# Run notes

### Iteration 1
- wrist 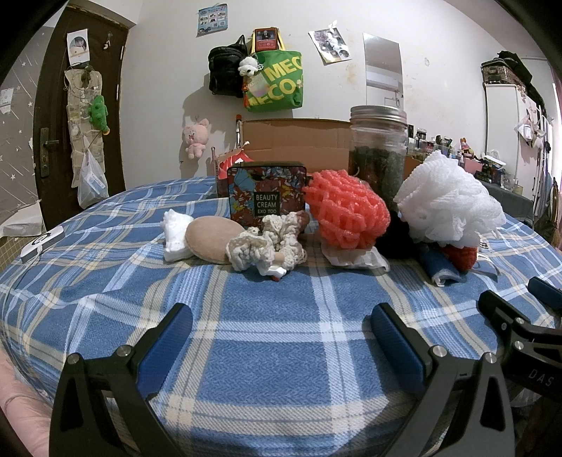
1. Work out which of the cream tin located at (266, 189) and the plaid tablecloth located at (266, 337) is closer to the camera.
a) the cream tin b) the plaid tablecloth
b
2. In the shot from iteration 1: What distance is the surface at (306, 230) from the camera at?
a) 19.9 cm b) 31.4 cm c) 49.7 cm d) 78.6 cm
a
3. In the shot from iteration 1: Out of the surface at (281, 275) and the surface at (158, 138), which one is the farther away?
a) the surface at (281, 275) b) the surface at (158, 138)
b

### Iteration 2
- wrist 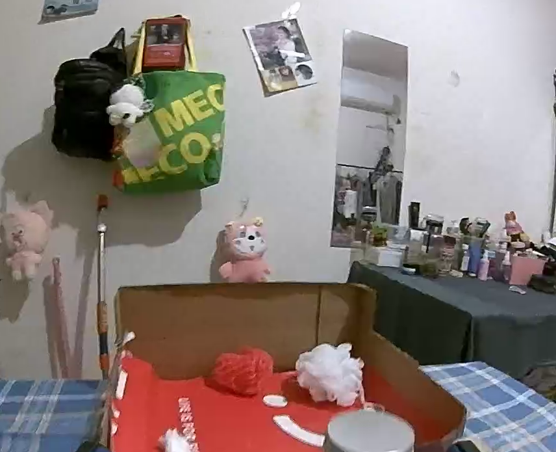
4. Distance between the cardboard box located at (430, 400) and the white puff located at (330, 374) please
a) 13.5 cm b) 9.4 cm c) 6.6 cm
a

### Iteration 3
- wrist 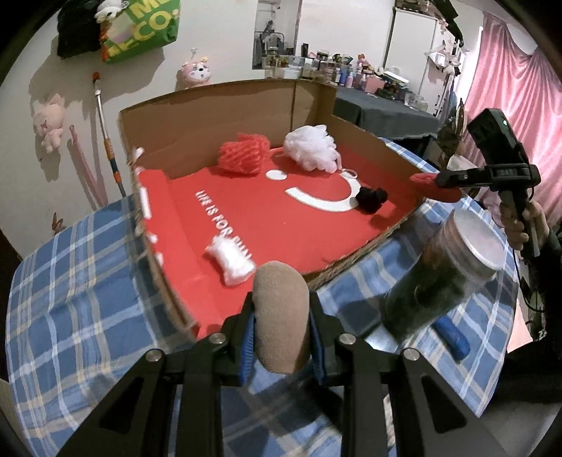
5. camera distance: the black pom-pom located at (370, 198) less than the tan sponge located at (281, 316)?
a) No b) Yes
a
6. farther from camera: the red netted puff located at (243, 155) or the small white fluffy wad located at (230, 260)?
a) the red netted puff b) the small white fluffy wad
a

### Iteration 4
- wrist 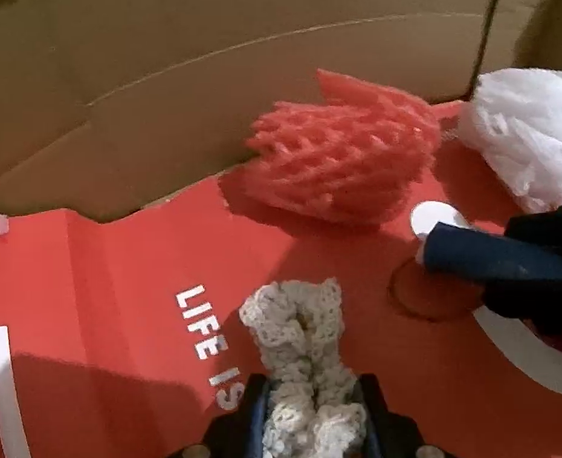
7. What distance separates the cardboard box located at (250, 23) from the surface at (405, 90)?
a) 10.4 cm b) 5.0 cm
a
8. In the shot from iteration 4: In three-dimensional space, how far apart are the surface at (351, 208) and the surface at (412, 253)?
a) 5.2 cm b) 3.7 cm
b
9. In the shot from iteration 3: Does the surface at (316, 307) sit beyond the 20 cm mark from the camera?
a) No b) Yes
a
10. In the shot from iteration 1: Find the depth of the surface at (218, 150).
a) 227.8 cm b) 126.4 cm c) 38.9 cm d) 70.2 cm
b
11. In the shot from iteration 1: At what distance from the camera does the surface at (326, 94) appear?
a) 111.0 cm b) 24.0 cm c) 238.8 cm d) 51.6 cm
a
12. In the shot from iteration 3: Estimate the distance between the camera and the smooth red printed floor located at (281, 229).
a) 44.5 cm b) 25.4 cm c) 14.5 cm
b
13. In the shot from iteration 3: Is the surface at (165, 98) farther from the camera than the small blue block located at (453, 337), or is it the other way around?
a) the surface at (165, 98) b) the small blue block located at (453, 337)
a
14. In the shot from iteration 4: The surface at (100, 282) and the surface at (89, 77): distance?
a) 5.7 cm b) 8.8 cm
b
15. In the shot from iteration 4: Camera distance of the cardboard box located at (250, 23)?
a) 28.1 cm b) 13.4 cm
b
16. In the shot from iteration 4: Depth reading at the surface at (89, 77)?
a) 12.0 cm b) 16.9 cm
a
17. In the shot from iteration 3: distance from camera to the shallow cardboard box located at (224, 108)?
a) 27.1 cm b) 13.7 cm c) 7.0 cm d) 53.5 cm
a
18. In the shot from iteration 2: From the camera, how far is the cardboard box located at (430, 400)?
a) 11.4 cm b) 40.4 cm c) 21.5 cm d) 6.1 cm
b
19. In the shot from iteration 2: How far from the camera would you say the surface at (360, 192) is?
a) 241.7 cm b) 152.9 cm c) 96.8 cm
b
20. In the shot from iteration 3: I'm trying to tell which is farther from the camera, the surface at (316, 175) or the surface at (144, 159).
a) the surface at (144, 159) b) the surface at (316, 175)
b
